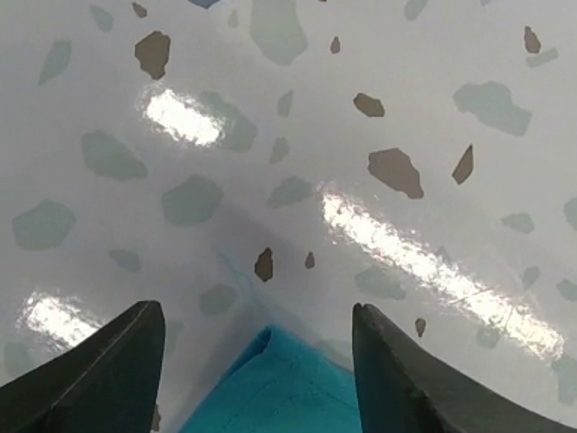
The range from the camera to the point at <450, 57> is 18 centimetres.
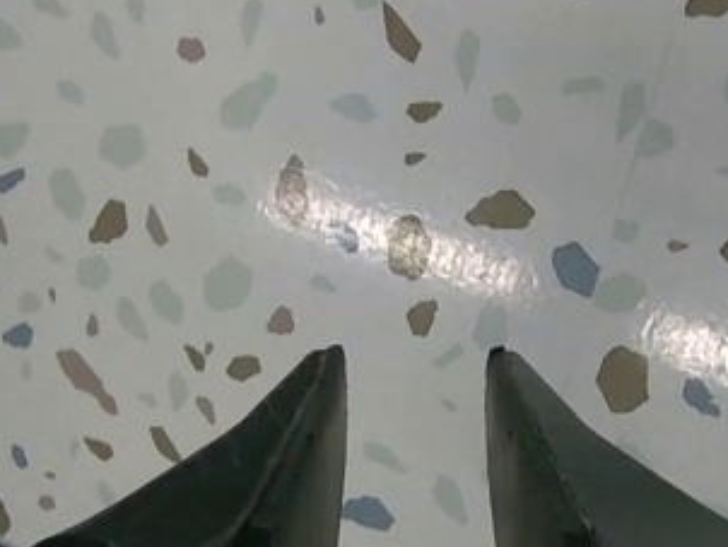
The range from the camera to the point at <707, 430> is 25 centimetres.
